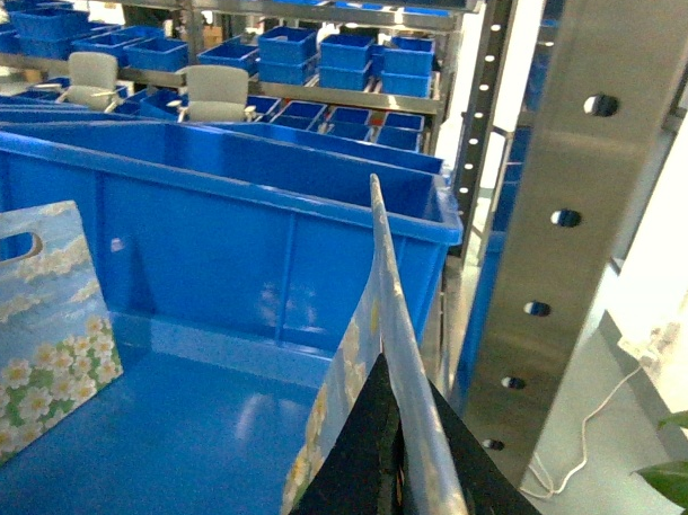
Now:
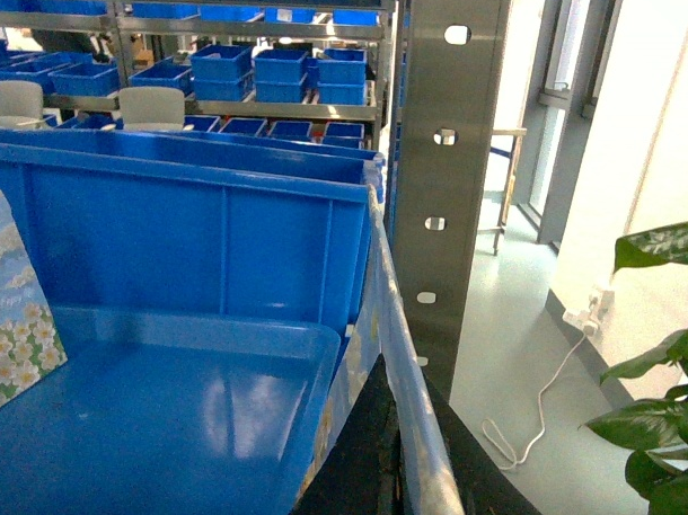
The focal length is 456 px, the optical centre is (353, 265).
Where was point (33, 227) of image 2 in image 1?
[99, 231]
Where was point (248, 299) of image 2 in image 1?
[304, 325]
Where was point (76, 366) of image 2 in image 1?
[130, 380]
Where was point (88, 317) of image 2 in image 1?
[144, 326]
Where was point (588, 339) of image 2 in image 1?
[644, 370]
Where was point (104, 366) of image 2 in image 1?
[156, 383]
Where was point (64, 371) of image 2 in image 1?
[119, 385]
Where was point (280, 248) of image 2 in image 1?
[342, 278]
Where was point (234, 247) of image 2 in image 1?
[294, 272]
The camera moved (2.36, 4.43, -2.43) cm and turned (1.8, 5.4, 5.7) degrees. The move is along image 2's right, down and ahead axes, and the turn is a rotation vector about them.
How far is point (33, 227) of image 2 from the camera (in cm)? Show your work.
Match in image 1: (99, 231)
Lens distortion: small
With the camera's turn undone = (99, 231) rotated by (-1.8, -5.4, -5.7) degrees = (38, 273)
Shift in y = 273 - 227 = 46 px
Pixels from centre = 273 - 265 = 8 px
Depth = (focal length * move down - pixels from centre * move ahead) / shift = (456 * 4.43 - 8 * (-2.43)) / 46 = (2020.08 - (-19.44)) / 46 = 2039.52 / 46 = 44.3 cm
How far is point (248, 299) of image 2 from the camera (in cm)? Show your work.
Match in image 1: (304, 325)
Lens distortion: small
With the camera's turn undone = (304, 325) rotated by (-1.8, -5.4, -5.7) degrees = (267, 347)
Shift in y = 347 - 299 = 48 px
Pixels from centre = 347 - 265 = 82 px
Depth = (focal length * move down - pixels from centre * move ahead) / shift = (456 * 4.43 - 82 * (-2.43)) / 48 = (2020.08 - (-199.26)) / 48 = 2219.34 / 48 = 46.2 cm
